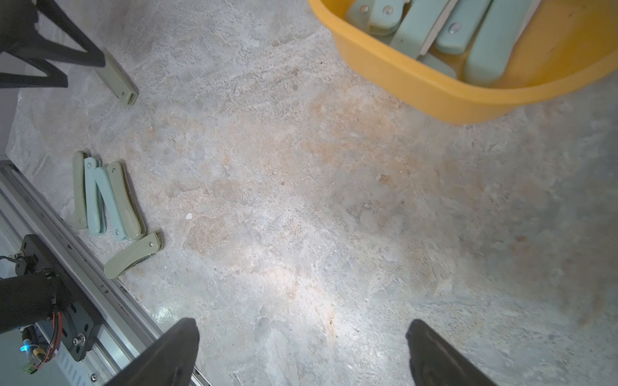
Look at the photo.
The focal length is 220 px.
> How should I move — left/right, up/down — so the gripper aims at the yellow tub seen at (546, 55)?
right: 16 centimeters / up: 11 centimeters
> Along the approach axis, how far is the yellow tub ahead of the jaws?
roughly 10 centimeters
